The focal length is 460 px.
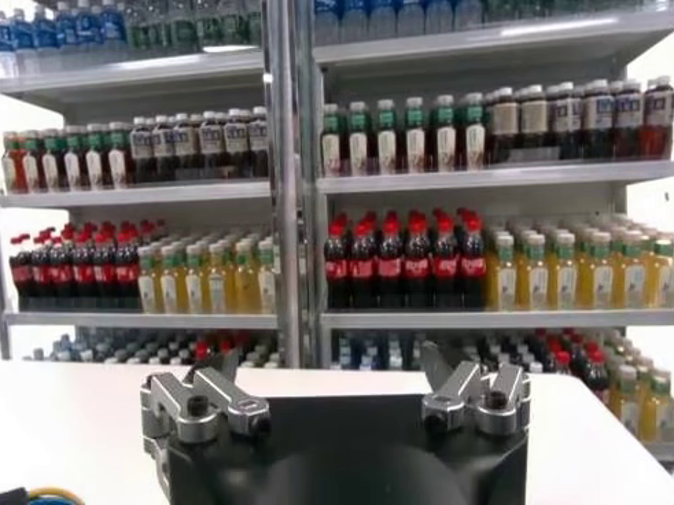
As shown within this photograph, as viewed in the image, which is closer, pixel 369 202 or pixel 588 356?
pixel 588 356

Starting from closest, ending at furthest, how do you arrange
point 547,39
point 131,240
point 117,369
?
point 117,369 < point 547,39 < point 131,240

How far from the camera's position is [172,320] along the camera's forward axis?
125.4cm

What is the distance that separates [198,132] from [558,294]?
103.1cm

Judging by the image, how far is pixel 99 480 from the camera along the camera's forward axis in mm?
439

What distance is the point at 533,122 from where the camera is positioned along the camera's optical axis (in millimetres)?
1127

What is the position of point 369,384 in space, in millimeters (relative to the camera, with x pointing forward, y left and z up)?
(626, -45, -182)

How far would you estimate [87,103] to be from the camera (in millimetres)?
1556

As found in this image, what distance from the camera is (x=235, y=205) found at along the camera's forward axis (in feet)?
4.985

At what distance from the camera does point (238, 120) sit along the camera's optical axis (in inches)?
49.02

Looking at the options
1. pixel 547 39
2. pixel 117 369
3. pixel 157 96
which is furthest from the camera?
pixel 157 96

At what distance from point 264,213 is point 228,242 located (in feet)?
0.783

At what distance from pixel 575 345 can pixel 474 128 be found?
0.632 m

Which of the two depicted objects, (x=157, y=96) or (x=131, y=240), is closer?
(x=131, y=240)

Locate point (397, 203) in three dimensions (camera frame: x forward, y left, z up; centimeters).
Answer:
(145.3, -19.0, 15.4)

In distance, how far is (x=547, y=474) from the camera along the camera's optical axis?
1.417 ft

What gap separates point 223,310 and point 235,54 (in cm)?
68.8

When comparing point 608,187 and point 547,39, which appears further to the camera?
point 608,187

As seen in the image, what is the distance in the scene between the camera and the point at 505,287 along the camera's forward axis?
1.149 metres

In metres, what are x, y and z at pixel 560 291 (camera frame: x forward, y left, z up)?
(1.129, -0.547, -0.096)

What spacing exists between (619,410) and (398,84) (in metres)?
1.054

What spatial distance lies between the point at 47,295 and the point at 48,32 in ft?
2.543

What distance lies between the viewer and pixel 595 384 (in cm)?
113.3
